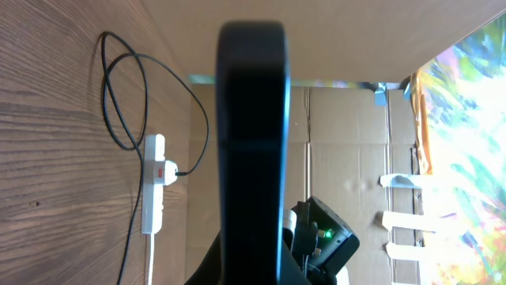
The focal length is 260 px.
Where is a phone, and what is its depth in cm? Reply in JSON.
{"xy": [253, 135], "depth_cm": 5.0}
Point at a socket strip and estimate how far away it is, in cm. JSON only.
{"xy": [154, 184], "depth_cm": 52.1}
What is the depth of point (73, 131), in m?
0.31
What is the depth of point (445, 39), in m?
0.64
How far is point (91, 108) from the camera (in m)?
0.35
